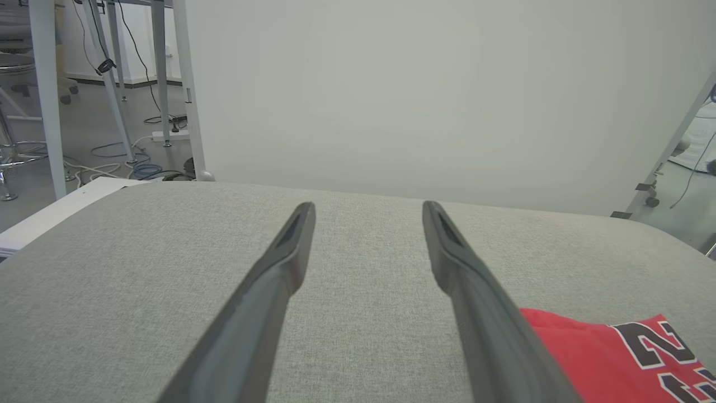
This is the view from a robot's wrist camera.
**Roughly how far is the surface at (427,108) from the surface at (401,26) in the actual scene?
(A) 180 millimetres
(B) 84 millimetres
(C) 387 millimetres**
A

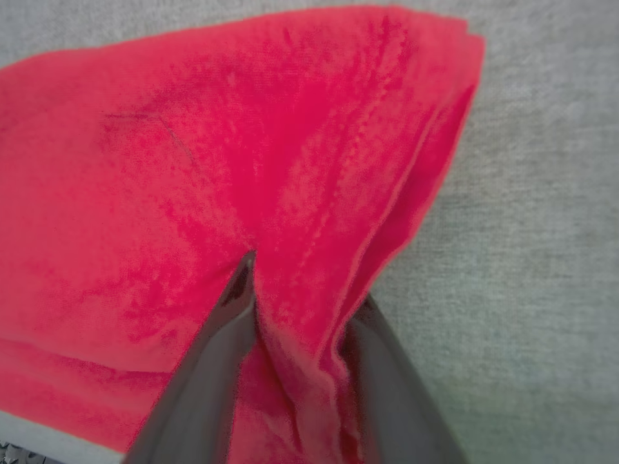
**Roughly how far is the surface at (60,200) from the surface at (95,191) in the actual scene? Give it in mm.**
19 millimetres

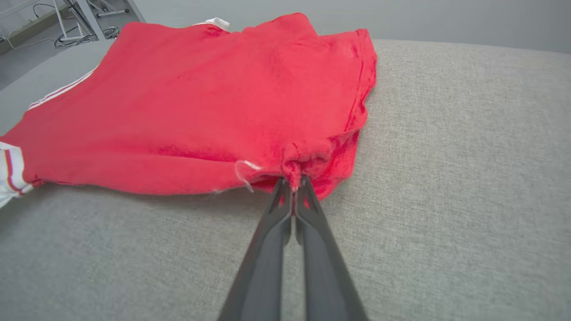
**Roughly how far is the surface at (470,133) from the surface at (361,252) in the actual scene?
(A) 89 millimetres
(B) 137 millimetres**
B

